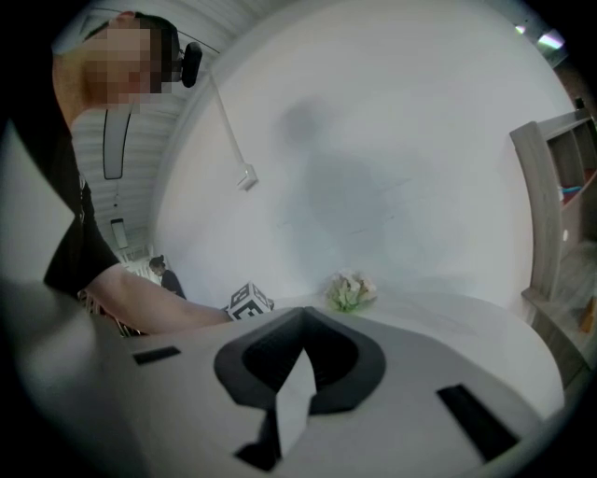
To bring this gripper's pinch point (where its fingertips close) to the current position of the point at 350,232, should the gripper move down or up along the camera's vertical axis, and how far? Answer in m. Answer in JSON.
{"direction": "up", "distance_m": 0.068}

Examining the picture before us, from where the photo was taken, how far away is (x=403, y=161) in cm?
33.6

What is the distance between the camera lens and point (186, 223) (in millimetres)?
990

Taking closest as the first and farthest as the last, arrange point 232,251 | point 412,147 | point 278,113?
point 412,147, point 278,113, point 232,251

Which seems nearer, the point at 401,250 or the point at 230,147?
the point at 401,250

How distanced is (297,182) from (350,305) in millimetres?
442

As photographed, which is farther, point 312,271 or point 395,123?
point 312,271

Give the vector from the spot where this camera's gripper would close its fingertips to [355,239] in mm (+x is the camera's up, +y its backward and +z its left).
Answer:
(46, -346, -188)

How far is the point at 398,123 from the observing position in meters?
0.310

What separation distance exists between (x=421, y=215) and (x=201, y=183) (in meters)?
1.134

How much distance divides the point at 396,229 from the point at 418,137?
294 millimetres

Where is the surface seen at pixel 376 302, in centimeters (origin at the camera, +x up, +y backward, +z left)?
(-18.9, -36.3, -21.8)

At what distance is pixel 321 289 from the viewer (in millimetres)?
551

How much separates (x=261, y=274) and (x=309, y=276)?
0.264m

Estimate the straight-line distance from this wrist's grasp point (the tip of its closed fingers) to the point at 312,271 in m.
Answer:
0.453

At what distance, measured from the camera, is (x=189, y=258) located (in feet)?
3.587

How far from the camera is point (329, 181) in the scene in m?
0.449

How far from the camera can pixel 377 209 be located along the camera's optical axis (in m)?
0.404

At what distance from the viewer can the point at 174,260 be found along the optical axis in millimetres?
1365

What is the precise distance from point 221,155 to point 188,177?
0.460 m

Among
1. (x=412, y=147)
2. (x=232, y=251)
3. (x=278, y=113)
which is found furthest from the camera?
(x=232, y=251)

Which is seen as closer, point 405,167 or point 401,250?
point 405,167

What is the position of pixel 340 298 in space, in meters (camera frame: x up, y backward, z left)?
(-0.168, -0.365, -0.109)

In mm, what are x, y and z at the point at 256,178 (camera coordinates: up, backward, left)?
(256, -573, 195)

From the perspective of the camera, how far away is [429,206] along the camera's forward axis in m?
0.330

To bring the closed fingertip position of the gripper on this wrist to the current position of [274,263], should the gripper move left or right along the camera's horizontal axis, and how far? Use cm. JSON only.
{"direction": "left", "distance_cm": 11.6}

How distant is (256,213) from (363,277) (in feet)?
1.651
